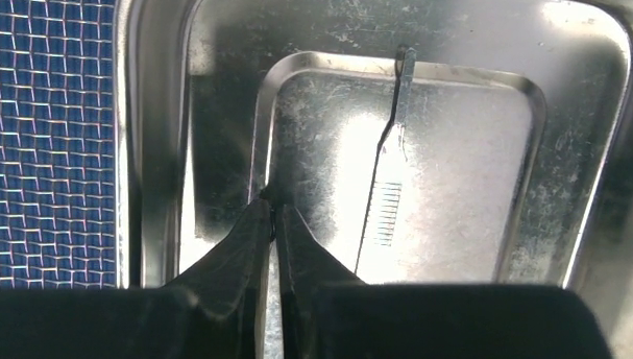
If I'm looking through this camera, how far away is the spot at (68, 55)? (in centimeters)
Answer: 13.0 centimeters
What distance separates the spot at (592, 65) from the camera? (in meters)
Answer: 0.148 meters
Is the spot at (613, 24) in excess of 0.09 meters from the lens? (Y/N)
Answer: Y
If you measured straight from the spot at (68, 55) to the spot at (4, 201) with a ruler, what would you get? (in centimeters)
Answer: 5.5 centimeters
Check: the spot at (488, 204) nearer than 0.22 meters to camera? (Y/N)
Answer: Y
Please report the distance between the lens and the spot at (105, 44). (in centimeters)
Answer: 13.1 centimeters
